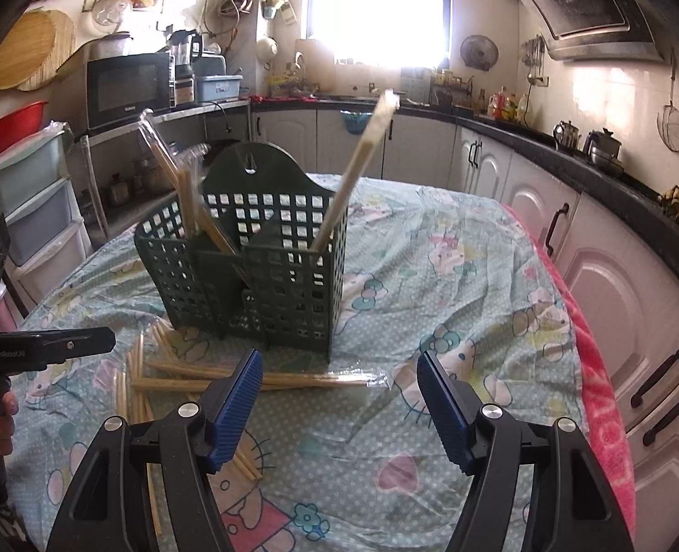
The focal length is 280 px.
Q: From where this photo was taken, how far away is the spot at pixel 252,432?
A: 6.8 inches
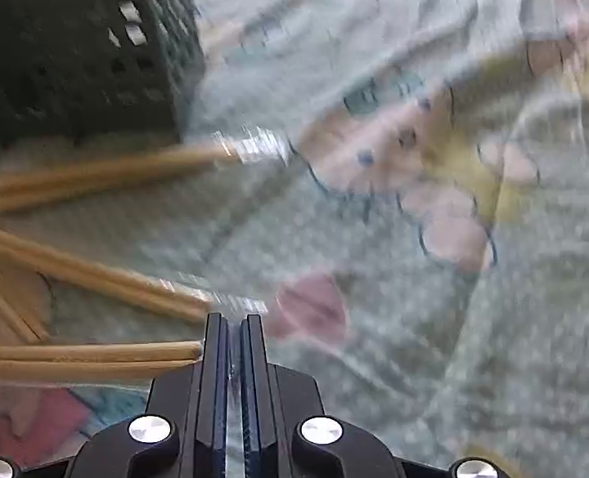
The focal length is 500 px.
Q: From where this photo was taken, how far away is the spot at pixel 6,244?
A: 7.3 inches
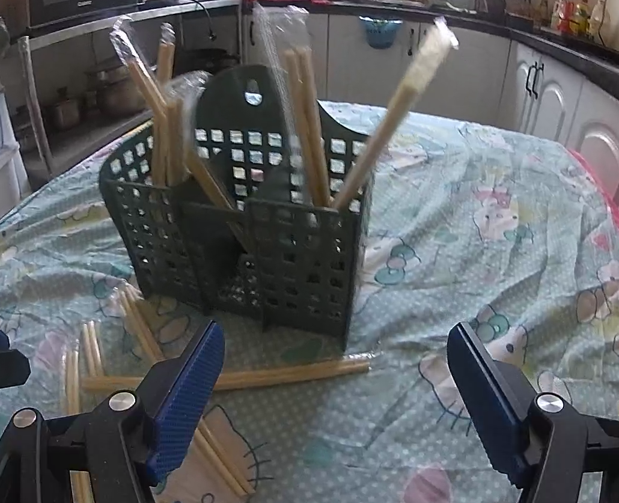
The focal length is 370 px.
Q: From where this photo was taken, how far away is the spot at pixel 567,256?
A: 11.7 inches
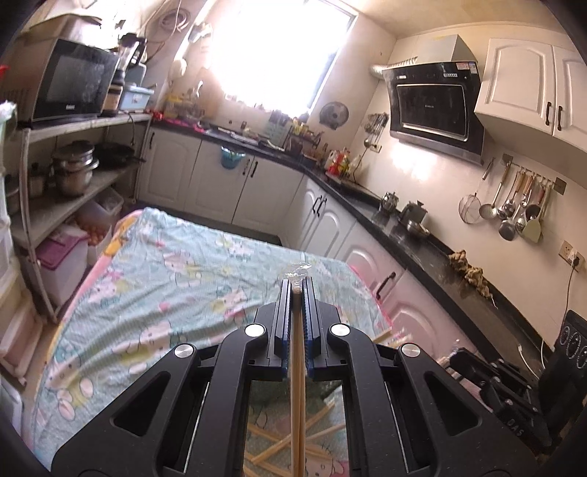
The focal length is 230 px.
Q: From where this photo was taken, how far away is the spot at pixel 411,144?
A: 57.9 inches
